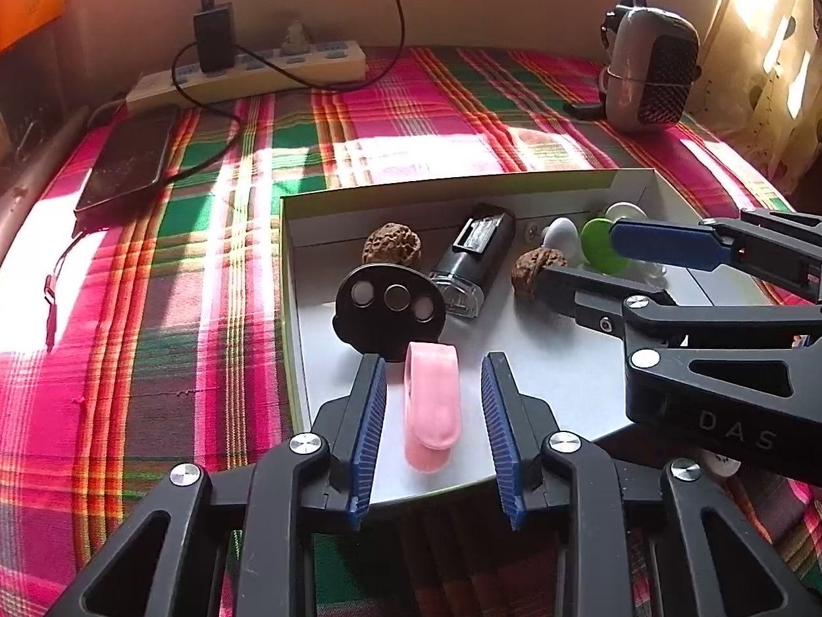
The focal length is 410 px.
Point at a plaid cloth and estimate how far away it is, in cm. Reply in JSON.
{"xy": [169, 288], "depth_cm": 18.6}
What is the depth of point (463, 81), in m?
0.409
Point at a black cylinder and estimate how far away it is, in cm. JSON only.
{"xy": [476, 257], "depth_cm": 19.0}
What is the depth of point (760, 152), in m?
0.638
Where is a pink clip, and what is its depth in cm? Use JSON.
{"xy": [432, 411], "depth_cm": 13.1}
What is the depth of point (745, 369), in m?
0.071
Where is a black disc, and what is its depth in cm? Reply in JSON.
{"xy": [389, 306], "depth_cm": 16.2}
